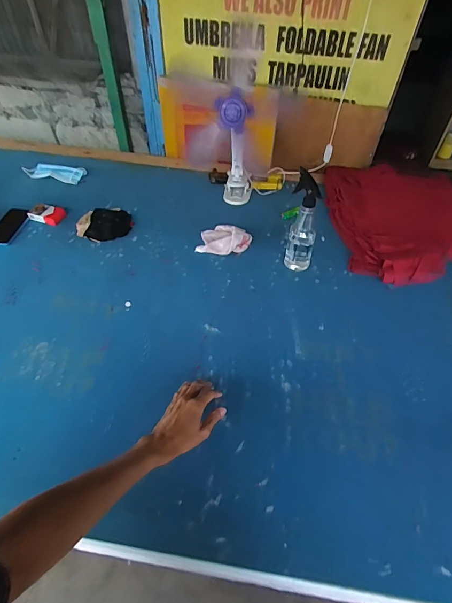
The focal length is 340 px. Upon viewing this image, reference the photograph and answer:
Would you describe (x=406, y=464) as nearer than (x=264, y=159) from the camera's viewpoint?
Yes

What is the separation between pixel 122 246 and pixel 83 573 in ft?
3.698

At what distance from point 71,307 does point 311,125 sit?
1.050m

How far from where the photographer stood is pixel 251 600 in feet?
3.551

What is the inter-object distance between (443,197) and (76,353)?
1.131 meters

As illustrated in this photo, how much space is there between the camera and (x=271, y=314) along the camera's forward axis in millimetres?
822

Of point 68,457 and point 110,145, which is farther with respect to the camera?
point 110,145

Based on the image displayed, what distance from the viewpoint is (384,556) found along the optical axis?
0.495 meters

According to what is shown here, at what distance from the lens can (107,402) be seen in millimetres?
664

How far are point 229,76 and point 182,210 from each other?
20.17 inches

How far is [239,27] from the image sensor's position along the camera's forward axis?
1.148 meters

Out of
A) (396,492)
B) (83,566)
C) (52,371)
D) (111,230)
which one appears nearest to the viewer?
(396,492)

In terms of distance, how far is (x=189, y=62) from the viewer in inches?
48.56

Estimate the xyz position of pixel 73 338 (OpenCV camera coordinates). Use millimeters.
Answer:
(-338, 84, 765)

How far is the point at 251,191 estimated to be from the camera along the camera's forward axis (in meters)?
1.178

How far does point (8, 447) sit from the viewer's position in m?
0.606

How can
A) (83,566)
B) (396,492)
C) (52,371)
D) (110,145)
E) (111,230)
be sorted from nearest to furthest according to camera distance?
(396,492) < (52,371) < (111,230) < (83,566) < (110,145)

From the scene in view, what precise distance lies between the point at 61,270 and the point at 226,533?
75.0 centimetres

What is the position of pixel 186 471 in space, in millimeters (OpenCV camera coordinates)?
(-68, 296, 574)

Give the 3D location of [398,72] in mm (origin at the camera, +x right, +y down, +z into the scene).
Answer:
(576, -757, 1170)

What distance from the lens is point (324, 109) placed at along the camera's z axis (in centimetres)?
125.0

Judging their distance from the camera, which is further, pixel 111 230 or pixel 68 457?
pixel 111 230

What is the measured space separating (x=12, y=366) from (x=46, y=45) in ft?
4.315
